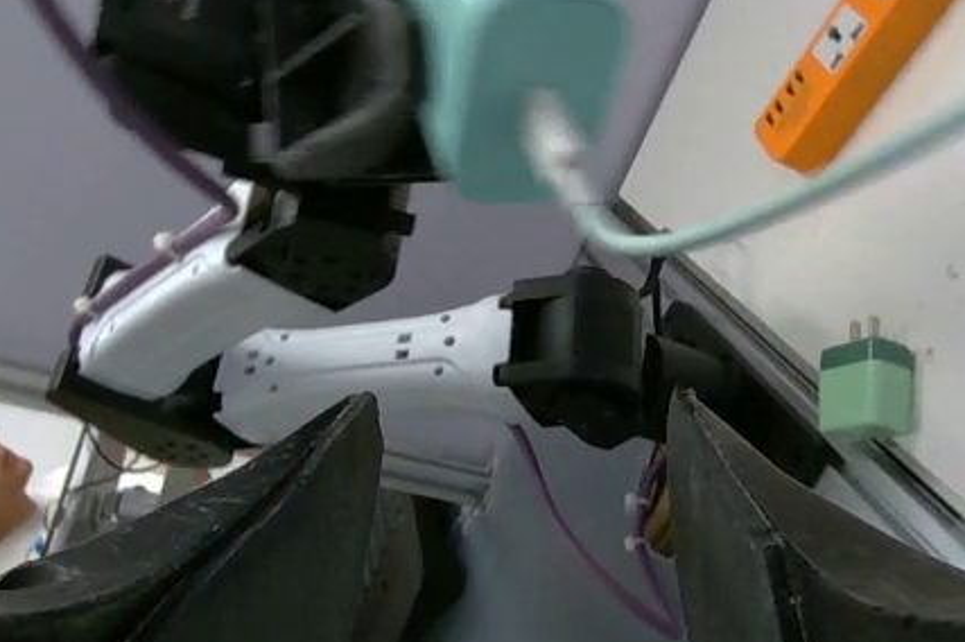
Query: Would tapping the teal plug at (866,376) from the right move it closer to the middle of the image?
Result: yes
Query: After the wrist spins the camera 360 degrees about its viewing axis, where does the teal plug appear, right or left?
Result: right
